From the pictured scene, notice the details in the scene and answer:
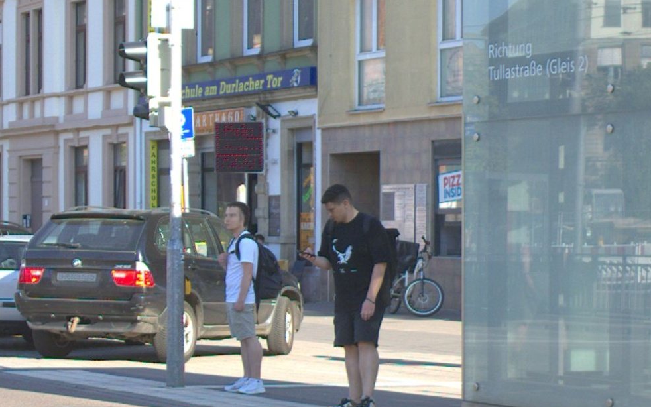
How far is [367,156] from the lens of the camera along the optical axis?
42.8 m

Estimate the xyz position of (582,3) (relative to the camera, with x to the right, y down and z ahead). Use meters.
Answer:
(1.63, -1.26, 14.52)

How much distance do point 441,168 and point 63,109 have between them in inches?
749

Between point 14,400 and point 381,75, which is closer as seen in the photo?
point 14,400

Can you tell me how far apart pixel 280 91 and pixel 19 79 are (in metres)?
17.7

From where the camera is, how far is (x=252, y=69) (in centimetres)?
4673

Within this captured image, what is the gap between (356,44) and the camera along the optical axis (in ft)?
139

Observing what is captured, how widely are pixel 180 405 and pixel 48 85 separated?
40.3 metres

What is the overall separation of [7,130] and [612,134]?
155 feet

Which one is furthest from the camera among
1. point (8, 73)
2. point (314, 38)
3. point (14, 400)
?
point (8, 73)

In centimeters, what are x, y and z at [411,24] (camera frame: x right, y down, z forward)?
(153, -315, 4037)

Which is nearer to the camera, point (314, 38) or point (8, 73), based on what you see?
point (314, 38)

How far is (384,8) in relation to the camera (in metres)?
41.8

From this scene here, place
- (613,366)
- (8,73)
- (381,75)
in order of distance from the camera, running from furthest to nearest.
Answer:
(8,73), (381,75), (613,366)

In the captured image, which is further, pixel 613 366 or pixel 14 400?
pixel 14 400

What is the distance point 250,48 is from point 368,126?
5750mm

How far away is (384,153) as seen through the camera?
42979mm

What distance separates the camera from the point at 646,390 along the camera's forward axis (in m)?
13.9

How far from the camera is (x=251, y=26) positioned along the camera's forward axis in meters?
47.0

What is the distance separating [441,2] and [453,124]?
2125mm

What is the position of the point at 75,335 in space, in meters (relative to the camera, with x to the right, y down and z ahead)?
(-2.89, 1.52, 26.20)

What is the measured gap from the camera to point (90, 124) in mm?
54761

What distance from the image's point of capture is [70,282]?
25.3 m
